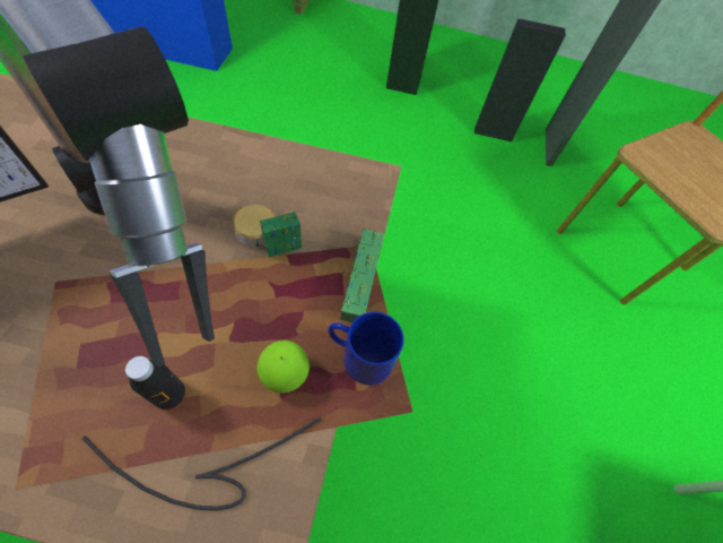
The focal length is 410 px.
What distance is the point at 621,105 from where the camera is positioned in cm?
232.5

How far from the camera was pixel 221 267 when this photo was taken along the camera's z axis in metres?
0.79

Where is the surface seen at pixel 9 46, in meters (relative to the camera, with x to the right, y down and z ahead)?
(-0.477, -0.304, 0.558)

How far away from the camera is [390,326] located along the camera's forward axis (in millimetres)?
669

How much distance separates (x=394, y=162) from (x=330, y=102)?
509 millimetres

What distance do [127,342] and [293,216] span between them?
0.36 m

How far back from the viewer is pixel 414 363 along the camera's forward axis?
1.44 meters

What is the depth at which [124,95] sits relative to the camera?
335mm

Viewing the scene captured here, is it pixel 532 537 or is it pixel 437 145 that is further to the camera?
pixel 437 145

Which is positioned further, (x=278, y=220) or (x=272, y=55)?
(x=272, y=55)

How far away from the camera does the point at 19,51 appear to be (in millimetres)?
568

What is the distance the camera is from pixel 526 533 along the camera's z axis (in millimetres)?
1202

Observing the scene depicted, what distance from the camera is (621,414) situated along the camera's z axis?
1409 millimetres

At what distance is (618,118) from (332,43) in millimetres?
1654

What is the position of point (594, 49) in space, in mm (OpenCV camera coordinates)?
(992, -944, 1752)

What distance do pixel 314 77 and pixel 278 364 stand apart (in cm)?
198.0

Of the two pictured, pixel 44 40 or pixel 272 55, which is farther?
pixel 272 55
